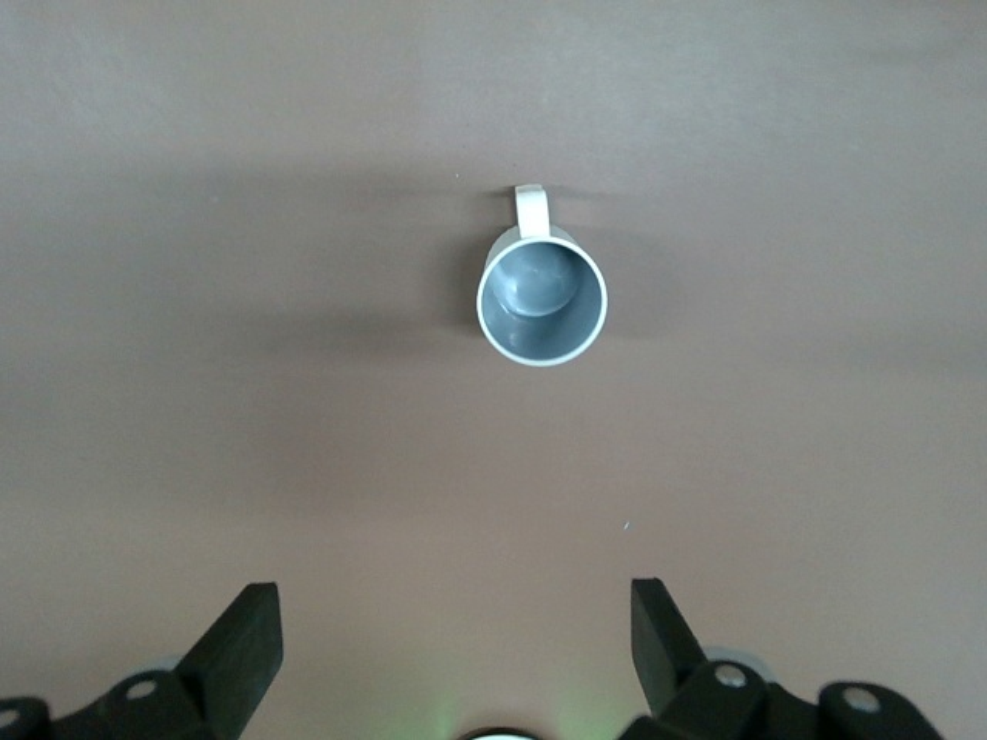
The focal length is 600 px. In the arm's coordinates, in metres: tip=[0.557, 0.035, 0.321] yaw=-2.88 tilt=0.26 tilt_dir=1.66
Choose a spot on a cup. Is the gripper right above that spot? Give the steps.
Cup: pixel (543, 289)
Where the gripper would land: (493, 316)
Error right in the image ≈ 0.037 m
Error up in the image ≈ 0.006 m
Image right, in the arm's axes = (cos(yaw), sin(yaw)) = (cos(-2.88), sin(-2.88)) = (-0.966, -0.259)
Image up, in the arm's axes = (-sin(yaw), cos(yaw)) = (0.259, -0.966)
Move = error right × image right + error up × image up = 0.037 × (-0.966, -0.259) + 0.006 × (0.259, -0.966) = (-0.034, -0.015) m
Target = tip + move = (0.557, 0.035) + (-0.034, -0.015) = (0.523, 0.020) m
Distance to move = √((-0.034)² + (-0.015)²) = 0.037 m
Lined up (within 0.02 m)? 0.037 ≥ 0.02, so no
